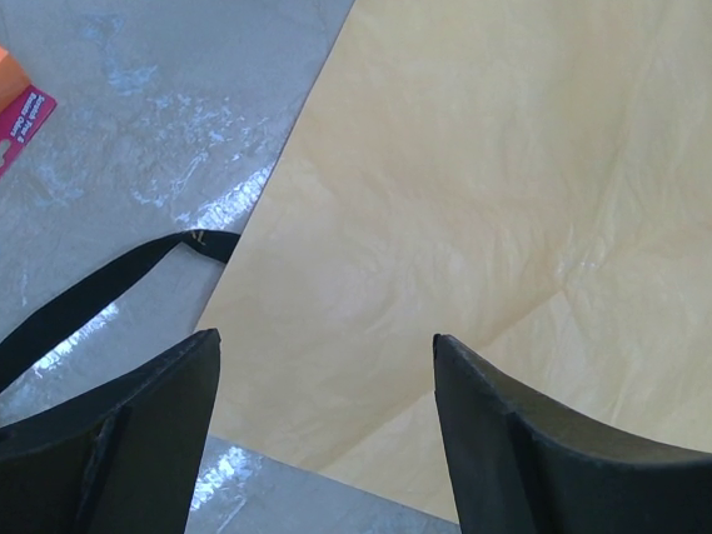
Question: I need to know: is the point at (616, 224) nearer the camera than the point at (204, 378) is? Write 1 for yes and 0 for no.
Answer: 0

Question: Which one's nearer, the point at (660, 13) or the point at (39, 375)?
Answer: In this photo, of the point at (660, 13) and the point at (39, 375), the one closer to the camera is the point at (39, 375).

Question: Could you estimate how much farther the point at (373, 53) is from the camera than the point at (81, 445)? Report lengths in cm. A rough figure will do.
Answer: Measured from the camera, the point at (373, 53) sits behind the point at (81, 445) by 30 centimeters.

